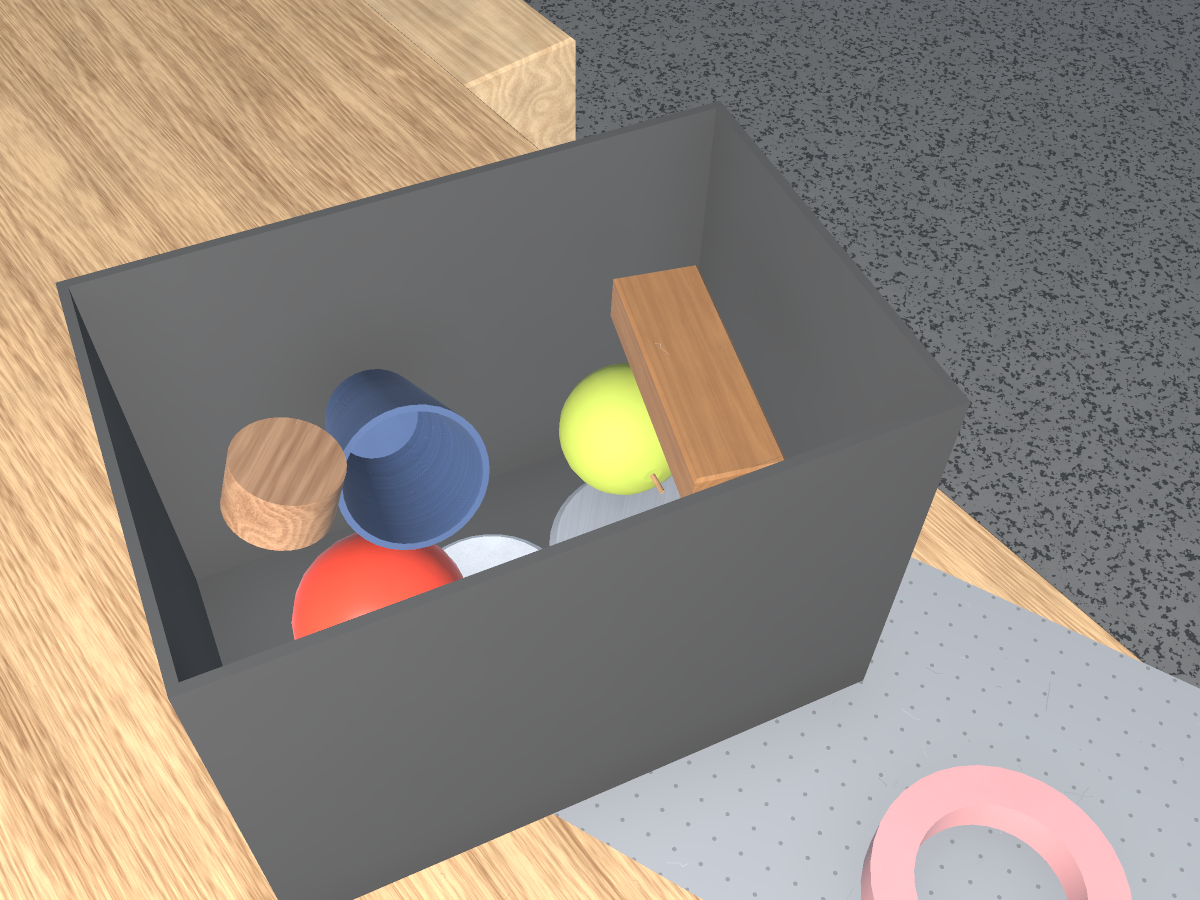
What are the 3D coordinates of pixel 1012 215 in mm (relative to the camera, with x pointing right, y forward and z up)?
(626, 1903, 356)

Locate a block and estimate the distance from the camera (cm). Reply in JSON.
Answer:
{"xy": [691, 379], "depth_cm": 54.1}

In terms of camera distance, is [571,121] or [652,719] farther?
[571,121]

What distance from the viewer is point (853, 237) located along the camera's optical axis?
1.866 metres

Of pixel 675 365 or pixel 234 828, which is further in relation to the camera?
pixel 234 828

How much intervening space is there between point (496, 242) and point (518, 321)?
0.186ft

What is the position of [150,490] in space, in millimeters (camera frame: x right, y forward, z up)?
(-201, 560, -18)

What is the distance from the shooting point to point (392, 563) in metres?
0.546

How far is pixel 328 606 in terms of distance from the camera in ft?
1.772

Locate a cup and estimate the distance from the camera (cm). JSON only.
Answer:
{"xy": [404, 461], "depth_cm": 61.0}

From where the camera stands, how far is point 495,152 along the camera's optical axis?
900 mm

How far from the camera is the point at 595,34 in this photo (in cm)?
217.6

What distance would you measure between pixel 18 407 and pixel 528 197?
1.215 feet

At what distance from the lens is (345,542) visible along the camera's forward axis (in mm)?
561

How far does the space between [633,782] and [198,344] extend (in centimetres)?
28.8

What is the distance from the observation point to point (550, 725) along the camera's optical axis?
52.2 centimetres

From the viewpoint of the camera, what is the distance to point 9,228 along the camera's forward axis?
841mm

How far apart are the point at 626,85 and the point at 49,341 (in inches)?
57.76

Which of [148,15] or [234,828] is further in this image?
[148,15]
